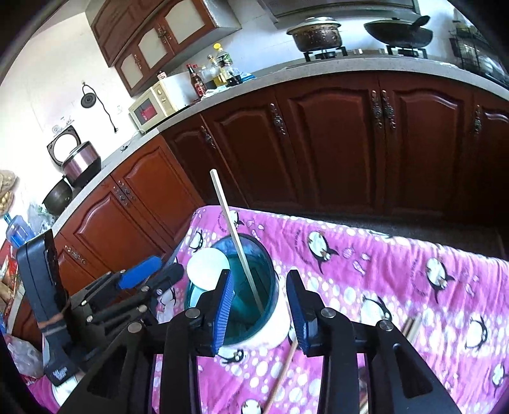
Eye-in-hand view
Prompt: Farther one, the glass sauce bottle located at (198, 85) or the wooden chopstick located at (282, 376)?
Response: glass sauce bottle

